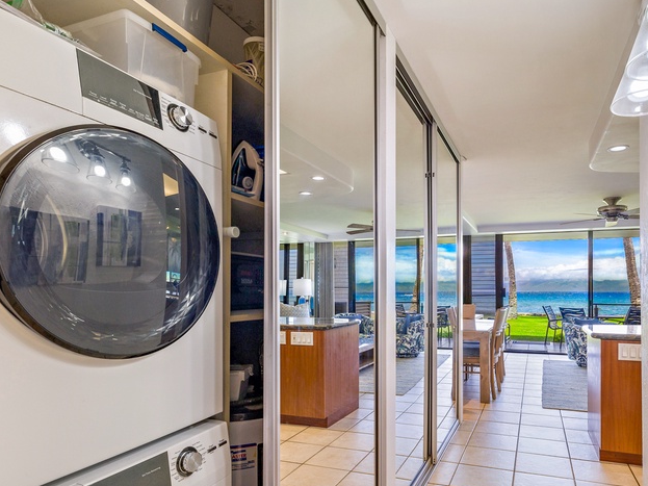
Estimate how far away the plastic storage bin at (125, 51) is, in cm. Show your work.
Opposite edges: (66, 27), (194, 99)
True size ≈ 33.4 cm
Size in pixels = √((194 - 66)² + (99 - 27)²) = 147 px
Focal length ≈ 440 px
Depth = focal length × true size / size in pixels = 440 × 33.4 / 147 = 100.0 cm
